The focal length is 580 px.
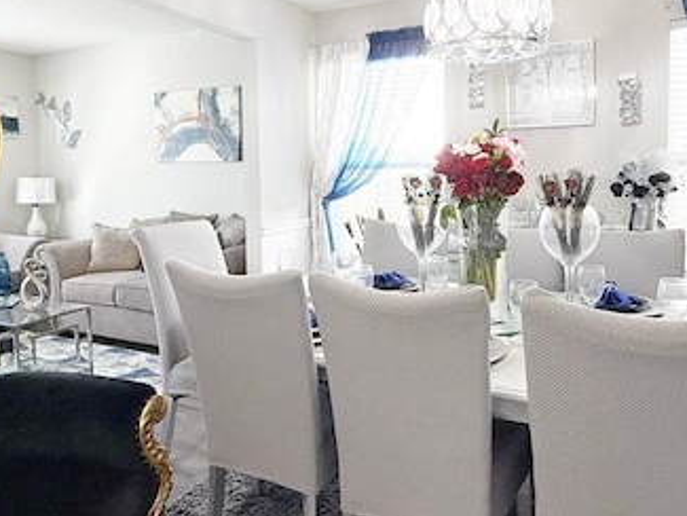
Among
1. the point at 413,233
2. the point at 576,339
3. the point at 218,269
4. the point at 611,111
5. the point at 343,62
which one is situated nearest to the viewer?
the point at 576,339

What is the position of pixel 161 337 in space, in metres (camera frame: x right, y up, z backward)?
(-0.73, -0.30, -2.37)

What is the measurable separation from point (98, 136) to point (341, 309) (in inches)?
197

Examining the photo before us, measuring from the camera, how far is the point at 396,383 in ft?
4.80

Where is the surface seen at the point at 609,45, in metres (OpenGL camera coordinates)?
(1.72, 1.38, -3.56)

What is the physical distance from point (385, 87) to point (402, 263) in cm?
189

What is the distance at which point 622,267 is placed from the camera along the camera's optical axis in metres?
2.43

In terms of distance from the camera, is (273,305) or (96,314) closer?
(273,305)

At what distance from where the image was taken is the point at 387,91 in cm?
424

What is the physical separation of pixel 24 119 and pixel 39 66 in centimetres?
57

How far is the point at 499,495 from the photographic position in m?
1.55

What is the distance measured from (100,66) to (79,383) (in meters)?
4.66

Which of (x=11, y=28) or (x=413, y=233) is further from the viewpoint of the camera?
(x=11, y=28)

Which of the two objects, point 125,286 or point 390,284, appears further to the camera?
point 125,286

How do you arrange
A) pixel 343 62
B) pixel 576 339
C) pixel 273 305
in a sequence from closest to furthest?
1. pixel 576 339
2. pixel 273 305
3. pixel 343 62

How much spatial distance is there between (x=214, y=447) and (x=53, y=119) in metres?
5.09

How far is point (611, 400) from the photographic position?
1190mm

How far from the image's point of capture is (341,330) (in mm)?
1496

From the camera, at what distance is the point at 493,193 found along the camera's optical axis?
1.93 m

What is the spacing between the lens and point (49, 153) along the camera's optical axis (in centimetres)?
591

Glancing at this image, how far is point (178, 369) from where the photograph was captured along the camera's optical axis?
234cm

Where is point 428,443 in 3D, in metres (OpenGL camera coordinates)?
(0.21, -0.45, -1.49)

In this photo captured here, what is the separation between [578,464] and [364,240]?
5.97 feet
